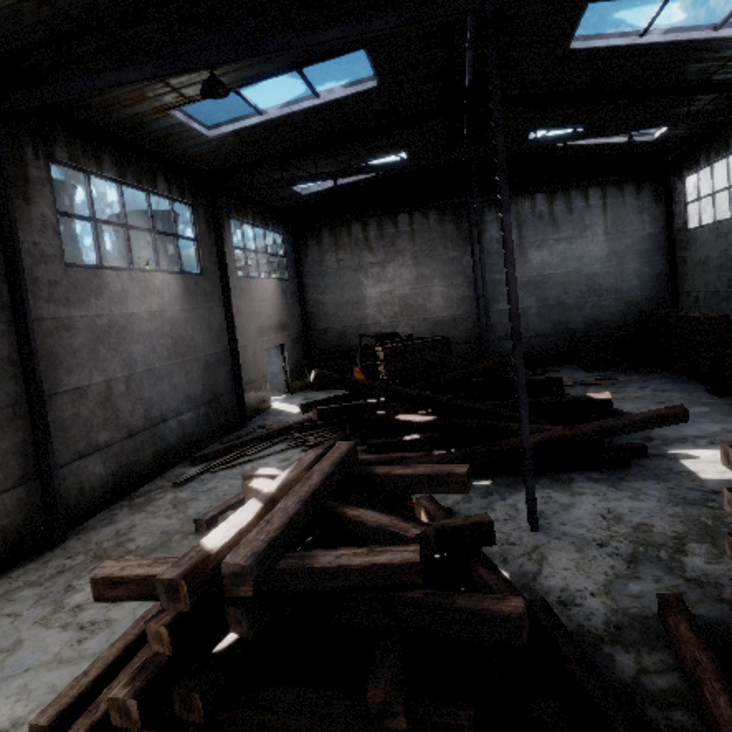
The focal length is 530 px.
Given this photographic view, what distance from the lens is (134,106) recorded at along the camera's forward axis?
10.6 m

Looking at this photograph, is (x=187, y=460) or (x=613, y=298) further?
(x=613, y=298)

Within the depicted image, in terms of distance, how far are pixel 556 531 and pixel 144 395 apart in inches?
360

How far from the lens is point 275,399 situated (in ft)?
72.9

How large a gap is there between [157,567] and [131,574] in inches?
8.0

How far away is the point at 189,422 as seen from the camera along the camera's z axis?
13977 millimetres

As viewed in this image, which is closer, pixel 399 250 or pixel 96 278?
pixel 96 278

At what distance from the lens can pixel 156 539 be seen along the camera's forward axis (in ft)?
29.2

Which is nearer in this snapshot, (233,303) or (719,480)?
(719,480)

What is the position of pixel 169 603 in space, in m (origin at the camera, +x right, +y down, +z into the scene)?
(-1.34, 1.61, 3.66)

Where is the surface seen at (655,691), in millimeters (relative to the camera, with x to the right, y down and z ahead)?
(2430, 2726, 4581)

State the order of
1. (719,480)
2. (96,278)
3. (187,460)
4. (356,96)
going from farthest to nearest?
(187,460) > (356,96) > (96,278) > (719,480)

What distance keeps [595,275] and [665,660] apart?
19668 mm

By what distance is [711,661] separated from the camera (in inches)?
177

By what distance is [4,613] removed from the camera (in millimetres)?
7051

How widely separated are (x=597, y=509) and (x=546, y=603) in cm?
307

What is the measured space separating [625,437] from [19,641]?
11107mm

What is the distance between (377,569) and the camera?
398 cm

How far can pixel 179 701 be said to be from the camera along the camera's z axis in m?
3.94

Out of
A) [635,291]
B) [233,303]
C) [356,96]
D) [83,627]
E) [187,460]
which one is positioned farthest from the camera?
[635,291]

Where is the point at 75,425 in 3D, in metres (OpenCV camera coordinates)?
(-5.46, 1.10, 9.95)

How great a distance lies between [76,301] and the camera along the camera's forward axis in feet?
33.5

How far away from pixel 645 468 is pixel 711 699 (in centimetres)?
602
